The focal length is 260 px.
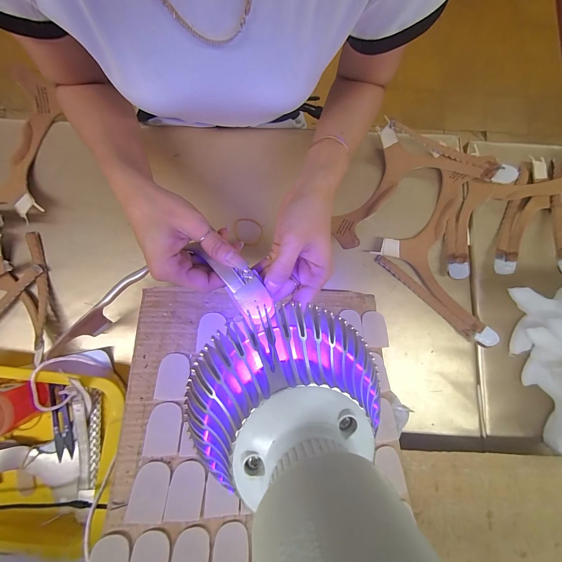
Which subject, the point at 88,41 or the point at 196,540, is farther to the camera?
the point at 196,540

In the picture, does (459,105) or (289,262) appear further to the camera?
(459,105)

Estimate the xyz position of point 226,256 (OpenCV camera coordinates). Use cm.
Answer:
(-5.1, -2.3, 23.9)

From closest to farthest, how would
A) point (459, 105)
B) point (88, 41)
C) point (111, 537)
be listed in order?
point (88, 41) → point (111, 537) → point (459, 105)

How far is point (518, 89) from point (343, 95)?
151.1 cm

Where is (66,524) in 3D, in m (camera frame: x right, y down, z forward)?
(-0.260, 0.294, 0.323)

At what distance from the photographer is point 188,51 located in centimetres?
21.0

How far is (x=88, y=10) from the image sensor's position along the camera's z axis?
0.598ft

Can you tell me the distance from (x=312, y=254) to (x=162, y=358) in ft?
0.671

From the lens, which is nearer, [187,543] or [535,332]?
[187,543]

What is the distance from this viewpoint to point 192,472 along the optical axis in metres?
0.266

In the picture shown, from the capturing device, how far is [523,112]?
1173mm

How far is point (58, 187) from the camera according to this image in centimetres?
37.3

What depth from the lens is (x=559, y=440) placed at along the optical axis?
1.108ft

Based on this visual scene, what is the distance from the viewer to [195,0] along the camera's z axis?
178mm

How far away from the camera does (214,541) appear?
0.830 feet

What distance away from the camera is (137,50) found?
0.674 feet

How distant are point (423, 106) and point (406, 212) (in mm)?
1174

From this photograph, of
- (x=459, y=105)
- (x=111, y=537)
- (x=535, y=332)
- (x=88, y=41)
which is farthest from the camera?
(x=459, y=105)

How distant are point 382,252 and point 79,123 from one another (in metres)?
0.393

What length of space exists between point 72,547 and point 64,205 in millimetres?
421

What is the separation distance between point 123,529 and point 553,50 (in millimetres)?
2139

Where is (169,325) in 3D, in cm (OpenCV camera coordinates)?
(-13.1, 5.2, 30.8)
